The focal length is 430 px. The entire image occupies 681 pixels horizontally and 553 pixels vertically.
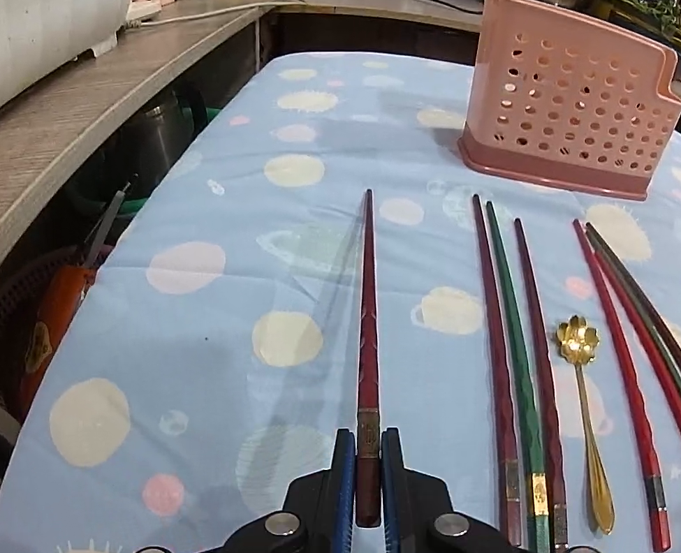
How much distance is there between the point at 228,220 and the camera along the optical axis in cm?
27.6

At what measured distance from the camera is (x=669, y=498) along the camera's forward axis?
145 millimetres

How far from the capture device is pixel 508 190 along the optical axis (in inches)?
12.37

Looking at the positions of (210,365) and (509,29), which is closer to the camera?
(210,365)

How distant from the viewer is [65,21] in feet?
0.960

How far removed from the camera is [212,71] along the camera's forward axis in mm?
729

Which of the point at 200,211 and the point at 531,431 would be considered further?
the point at 200,211

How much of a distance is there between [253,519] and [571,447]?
14.8 centimetres

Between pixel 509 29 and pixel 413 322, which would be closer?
pixel 413 322

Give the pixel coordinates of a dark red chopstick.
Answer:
(366, 322)

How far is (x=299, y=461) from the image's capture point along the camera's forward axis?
0.549 feet

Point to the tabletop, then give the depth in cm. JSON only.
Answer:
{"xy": [241, 266], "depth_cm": 24.6}

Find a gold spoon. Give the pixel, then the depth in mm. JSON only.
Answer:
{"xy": [583, 406], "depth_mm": 186}

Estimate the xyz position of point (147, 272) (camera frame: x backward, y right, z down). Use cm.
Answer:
(-24.2, -11.6, -0.5)

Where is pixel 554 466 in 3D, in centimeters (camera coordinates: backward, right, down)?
(-16.0, 9.5, 8.3)

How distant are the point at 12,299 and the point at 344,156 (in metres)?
0.493

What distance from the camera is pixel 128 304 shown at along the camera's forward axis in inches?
8.84

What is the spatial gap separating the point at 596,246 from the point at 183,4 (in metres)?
0.711

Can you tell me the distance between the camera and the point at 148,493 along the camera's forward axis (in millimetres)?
152

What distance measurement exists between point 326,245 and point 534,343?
0.133 metres
